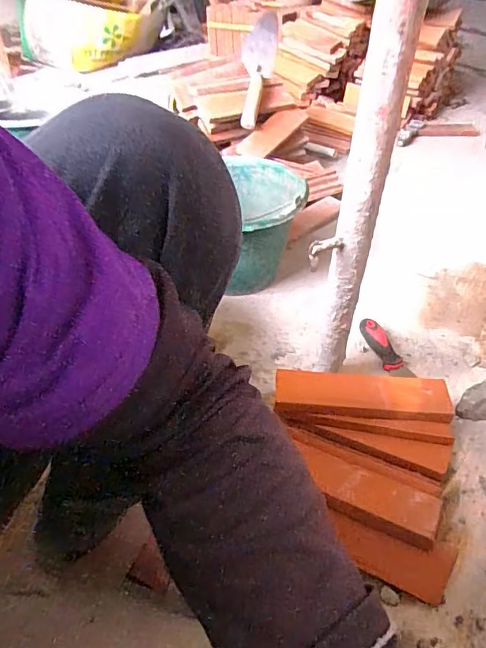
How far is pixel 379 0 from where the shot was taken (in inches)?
15.45

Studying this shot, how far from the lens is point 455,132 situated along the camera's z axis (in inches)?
57.35

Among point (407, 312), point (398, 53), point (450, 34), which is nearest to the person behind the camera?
point (398, 53)

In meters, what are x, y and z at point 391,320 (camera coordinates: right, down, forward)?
(0.260, 0.000, 0.800)

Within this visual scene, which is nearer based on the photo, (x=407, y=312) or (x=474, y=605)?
(x=474, y=605)

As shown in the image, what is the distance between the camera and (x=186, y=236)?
0.274 meters

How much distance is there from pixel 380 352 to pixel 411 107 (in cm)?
108.1

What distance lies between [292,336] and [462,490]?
360 millimetres

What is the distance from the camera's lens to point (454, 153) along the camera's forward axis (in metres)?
1.351

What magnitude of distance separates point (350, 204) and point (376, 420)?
0.270 meters

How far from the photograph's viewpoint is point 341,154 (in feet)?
4.524

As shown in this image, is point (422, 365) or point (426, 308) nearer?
point (422, 365)

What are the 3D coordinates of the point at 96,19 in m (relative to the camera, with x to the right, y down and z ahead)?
(-0.526, -1.115, 1.929)

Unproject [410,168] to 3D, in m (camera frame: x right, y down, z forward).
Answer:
(0.445, -0.394, 1.240)

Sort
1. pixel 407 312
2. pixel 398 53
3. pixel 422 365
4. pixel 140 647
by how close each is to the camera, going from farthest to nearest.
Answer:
pixel 407 312
pixel 422 365
pixel 140 647
pixel 398 53

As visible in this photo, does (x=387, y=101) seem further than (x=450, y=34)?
No

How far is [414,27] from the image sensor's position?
0.393m

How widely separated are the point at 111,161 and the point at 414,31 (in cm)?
29.5

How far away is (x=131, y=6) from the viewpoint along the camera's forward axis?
1956mm

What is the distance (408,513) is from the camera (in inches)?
18.86

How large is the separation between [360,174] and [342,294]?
156 millimetres

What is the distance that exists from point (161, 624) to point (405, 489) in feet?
0.966

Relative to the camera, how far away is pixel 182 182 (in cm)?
25.8
